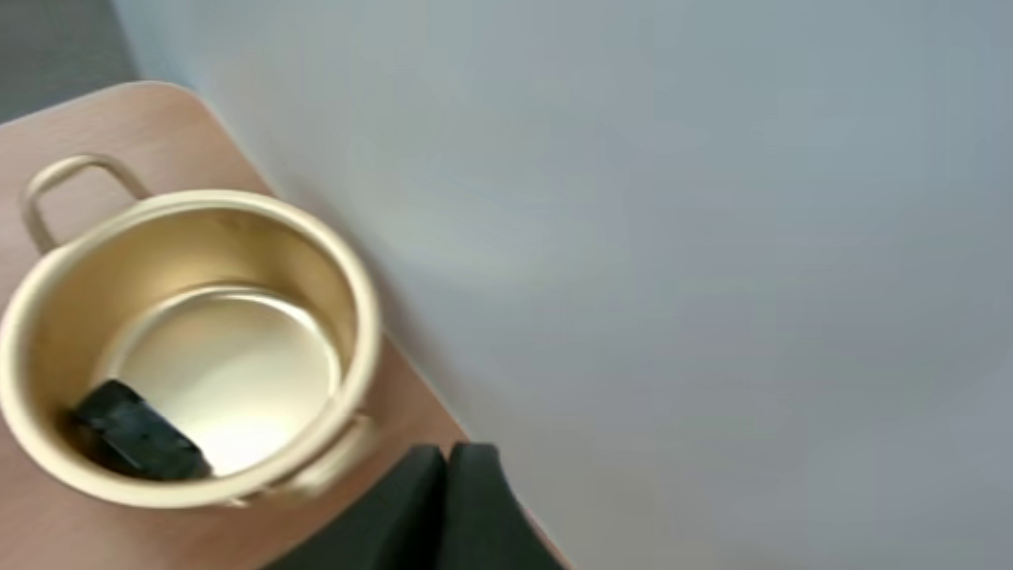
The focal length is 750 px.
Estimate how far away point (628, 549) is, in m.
0.316
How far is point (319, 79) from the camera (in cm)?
33.5
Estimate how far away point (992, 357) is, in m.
0.139
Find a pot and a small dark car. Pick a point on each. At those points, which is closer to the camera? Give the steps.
Pot: at (188, 350), depth ≈ 41.3 cm
Small dark car: at (139, 432), depth ≈ 32.6 cm
Comparison: 32.6 < 41.3
Closer: small dark car
